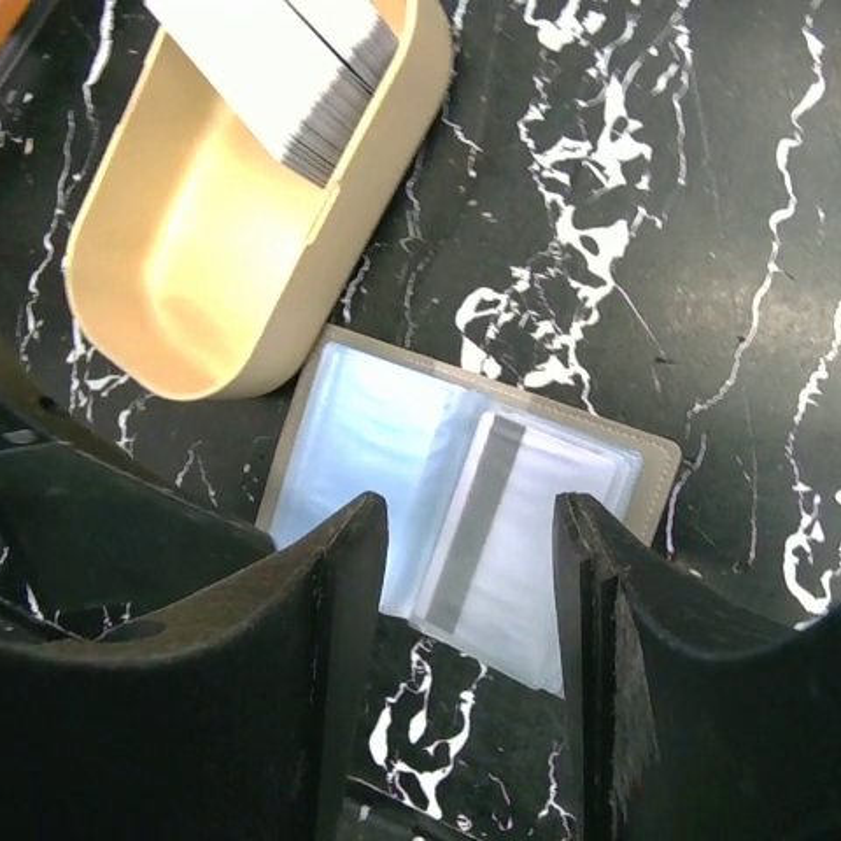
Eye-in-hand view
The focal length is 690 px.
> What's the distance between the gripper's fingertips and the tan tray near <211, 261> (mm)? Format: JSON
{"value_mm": 214}
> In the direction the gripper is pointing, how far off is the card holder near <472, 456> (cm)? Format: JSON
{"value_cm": 7.4}
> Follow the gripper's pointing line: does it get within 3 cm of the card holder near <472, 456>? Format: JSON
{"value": false}
